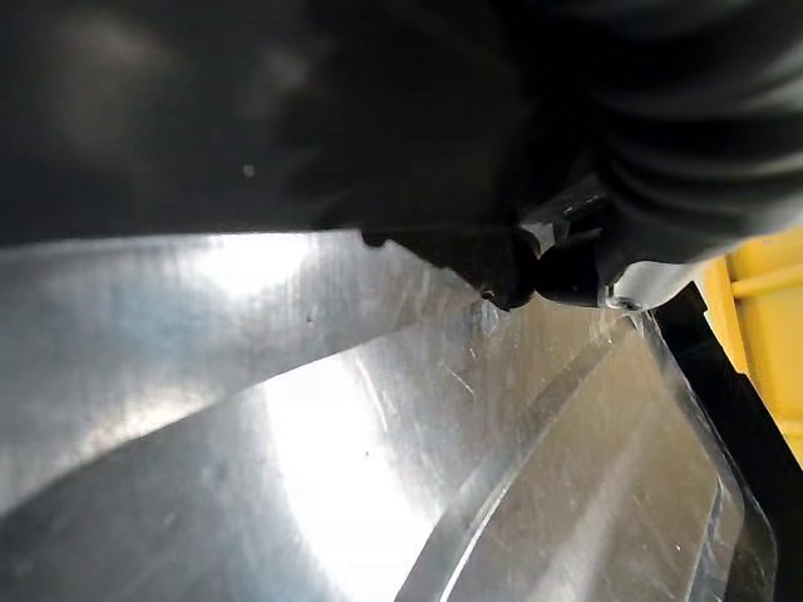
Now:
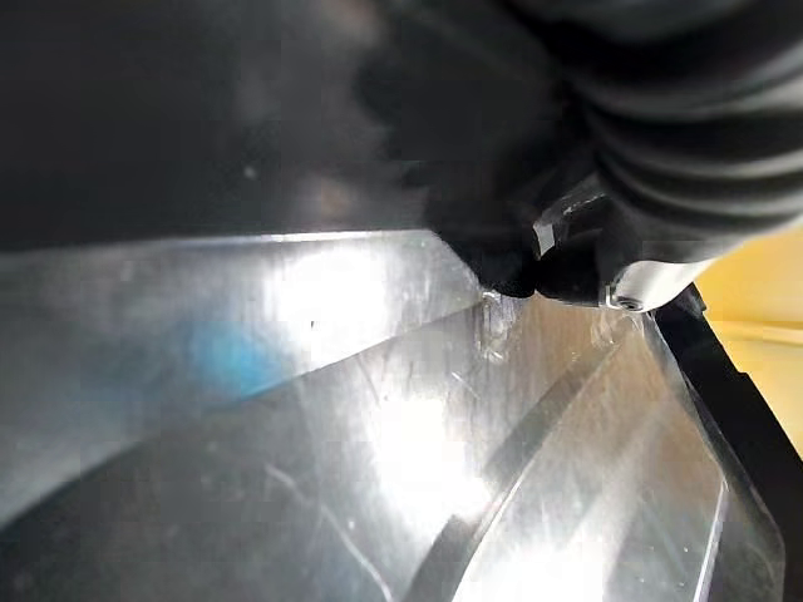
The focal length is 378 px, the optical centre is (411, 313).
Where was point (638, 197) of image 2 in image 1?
on the gripper
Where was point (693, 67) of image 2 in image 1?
on the gripper
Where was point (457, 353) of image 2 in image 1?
moved
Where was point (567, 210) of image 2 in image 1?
on the gripper
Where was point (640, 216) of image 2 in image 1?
on the gripper
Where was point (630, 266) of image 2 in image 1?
on the gripper
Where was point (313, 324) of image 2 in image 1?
moved
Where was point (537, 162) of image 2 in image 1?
on the gripper
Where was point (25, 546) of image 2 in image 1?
out of view
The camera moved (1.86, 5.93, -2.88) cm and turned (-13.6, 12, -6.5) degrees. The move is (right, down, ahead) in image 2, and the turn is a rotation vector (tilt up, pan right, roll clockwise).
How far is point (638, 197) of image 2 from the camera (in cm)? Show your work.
Match in image 1: it moves with the camera, so can't triangulate
Estimated depth ≈ 4.7 cm
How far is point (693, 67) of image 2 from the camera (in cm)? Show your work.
Match in image 1: it moves with the camera, so can't triangulate
Estimated depth ≈ 3.2 cm
